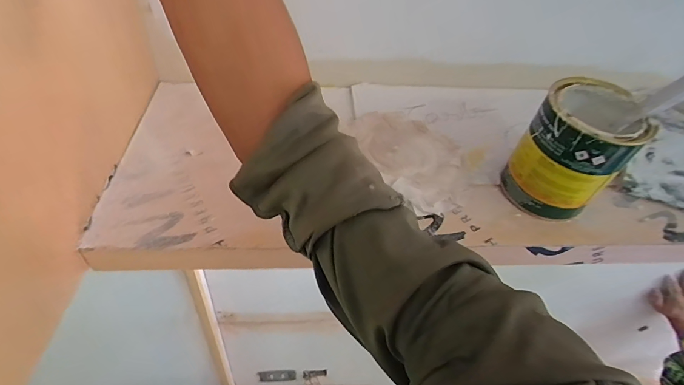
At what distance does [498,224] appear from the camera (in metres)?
0.452

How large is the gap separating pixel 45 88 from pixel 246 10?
218mm

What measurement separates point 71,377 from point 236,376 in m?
0.644

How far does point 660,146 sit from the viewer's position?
1.647 ft

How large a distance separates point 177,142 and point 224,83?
26.5 centimetres

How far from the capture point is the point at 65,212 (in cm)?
36.3

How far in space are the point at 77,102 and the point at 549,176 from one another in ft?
1.667

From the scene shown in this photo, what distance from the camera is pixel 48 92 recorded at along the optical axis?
34.5cm

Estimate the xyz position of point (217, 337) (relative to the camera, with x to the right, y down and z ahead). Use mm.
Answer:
(-335, 391, 1025)

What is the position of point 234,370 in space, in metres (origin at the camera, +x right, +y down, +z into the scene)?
(-0.359, 0.591, 1.264)

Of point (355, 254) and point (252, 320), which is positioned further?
point (252, 320)

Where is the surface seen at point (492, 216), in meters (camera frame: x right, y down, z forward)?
(0.182, 0.029, 0.460)

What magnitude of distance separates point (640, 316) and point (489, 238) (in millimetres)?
1126

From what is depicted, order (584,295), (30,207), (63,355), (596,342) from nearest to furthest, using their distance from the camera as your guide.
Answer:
1. (30,207)
2. (63,355)
3. (584,295)
4. (596,342)

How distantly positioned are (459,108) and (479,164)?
0.138 meters

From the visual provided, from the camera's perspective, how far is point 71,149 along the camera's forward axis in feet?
1.230

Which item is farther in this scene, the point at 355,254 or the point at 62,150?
the point at 62,150

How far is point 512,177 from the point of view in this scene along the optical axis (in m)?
0.465

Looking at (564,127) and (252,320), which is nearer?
(564,127)

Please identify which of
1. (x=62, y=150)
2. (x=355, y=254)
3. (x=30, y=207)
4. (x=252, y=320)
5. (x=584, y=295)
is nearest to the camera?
(x=355, y=254)

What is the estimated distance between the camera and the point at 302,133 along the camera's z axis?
253 millimetres

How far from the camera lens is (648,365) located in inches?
51.39

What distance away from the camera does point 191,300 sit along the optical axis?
831 millimetres
